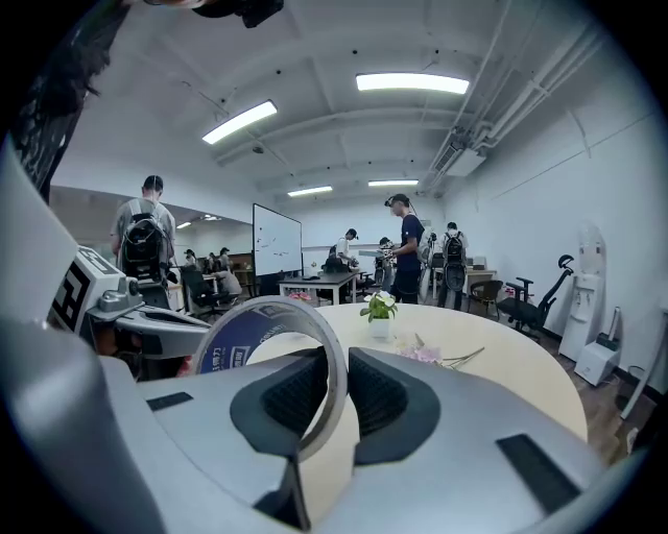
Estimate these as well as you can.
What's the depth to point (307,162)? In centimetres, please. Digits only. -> 353.7
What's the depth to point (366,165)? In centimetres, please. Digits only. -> 375.6
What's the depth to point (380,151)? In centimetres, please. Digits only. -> 317.8
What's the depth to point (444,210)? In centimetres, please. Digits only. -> 454.1
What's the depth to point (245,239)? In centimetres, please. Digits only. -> 493.9
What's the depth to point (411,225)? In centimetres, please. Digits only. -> 160.2
